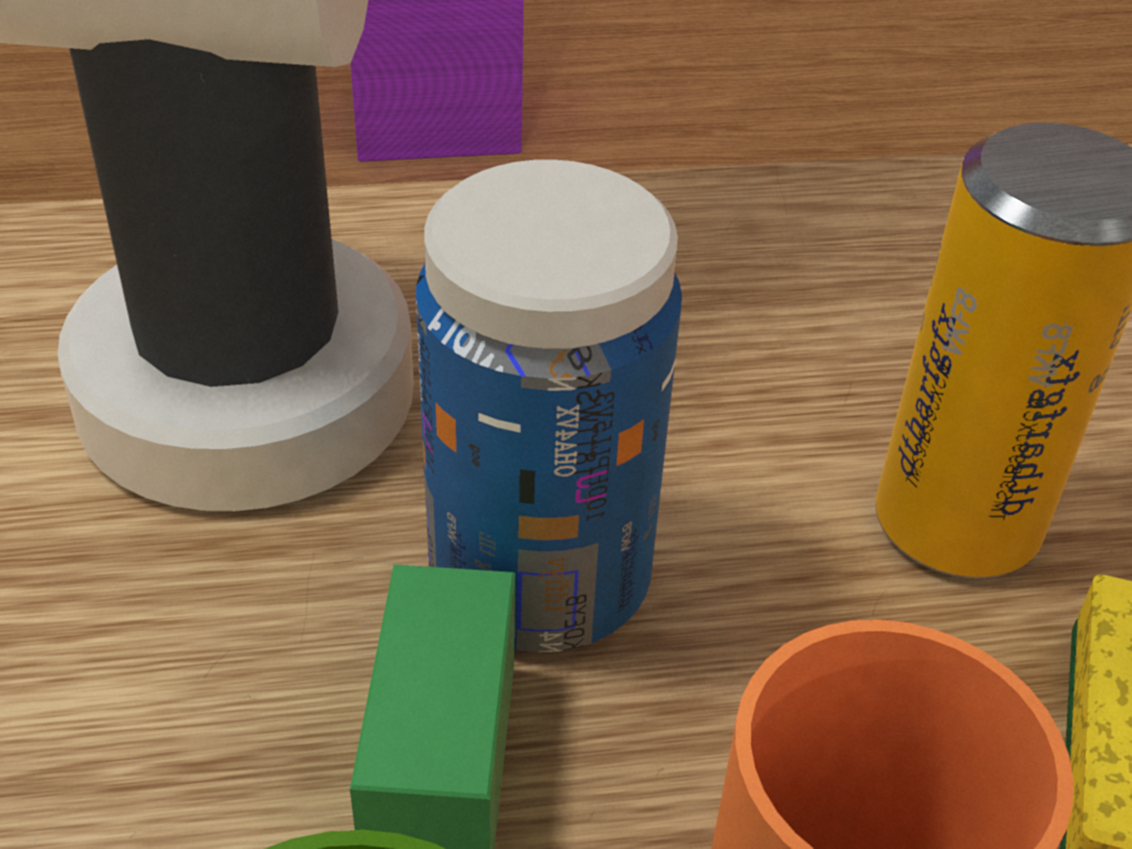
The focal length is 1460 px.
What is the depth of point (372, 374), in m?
0.46
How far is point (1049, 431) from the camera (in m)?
0.40
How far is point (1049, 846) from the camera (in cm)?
27.3
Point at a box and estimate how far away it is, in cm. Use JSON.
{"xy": [438, 707], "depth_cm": 35.6}
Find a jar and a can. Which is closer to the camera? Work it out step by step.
Jar: pixel (548, 389), depth ≈ 34.7 cm
Can: pixel (1010, 348), depth ≈ 38.5 cm
Comparison: 34.7 < 38.5
Closer to the camera: jar
